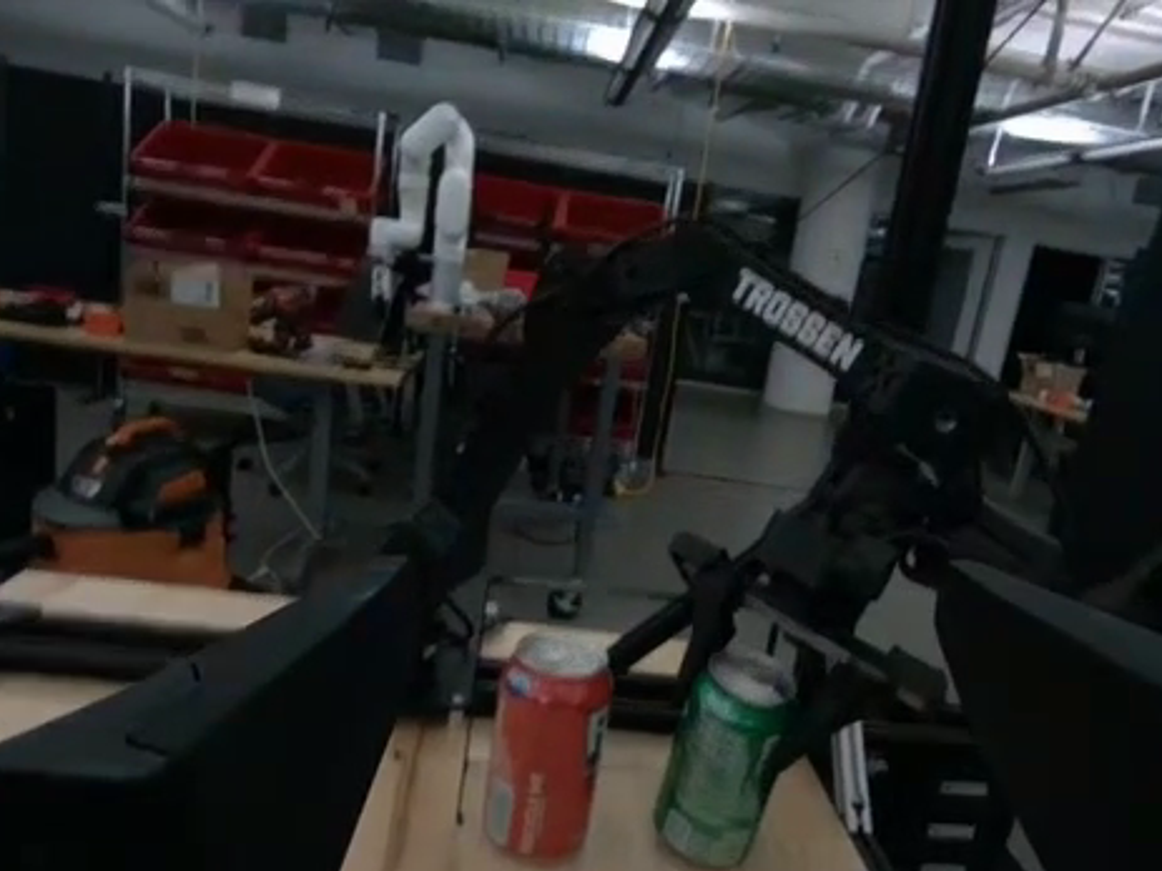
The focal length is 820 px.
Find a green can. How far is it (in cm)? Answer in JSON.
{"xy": [724, 754], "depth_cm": 46.9}
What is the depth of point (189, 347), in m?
2.654
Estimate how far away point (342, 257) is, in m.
4.180
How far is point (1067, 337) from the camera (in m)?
5.328
